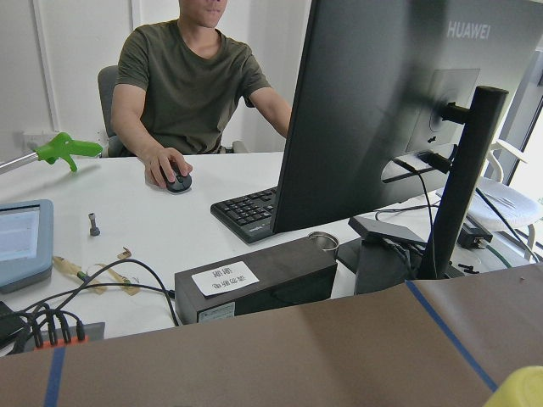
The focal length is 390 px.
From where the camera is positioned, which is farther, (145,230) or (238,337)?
(145,230)

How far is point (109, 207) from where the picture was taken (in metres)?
0.79

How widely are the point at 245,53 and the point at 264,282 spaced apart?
3.332 ft

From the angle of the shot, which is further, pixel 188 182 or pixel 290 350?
pixel 188 182

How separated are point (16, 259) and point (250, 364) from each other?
417mm

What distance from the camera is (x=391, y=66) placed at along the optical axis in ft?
1.54

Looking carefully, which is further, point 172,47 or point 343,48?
point 172,47

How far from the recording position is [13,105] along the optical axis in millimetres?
1928

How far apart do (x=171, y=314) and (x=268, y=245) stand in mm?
230

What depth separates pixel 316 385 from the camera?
1.197 feet

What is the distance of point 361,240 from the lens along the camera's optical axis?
2.490 ft

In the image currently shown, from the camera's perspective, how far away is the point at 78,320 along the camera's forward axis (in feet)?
1.53

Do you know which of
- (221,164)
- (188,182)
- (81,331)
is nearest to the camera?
(81,331)

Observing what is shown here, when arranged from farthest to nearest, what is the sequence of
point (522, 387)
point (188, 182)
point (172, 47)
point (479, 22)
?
point (172, 47) → point (188, 182) → point (479, 22) → point (522, 387)

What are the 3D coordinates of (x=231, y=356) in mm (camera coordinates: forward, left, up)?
(383, 40, -151)

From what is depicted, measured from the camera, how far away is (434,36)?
485 millimetres

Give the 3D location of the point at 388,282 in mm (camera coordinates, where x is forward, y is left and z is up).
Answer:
(612, -180, -126)

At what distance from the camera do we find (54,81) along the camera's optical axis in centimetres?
194.5

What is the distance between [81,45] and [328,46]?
6.229 feet

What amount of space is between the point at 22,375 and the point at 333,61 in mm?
423

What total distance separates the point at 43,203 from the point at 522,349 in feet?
2.50

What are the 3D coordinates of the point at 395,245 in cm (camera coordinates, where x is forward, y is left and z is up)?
(68.1, -21.4, -7.5)

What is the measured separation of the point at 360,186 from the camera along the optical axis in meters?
0.56
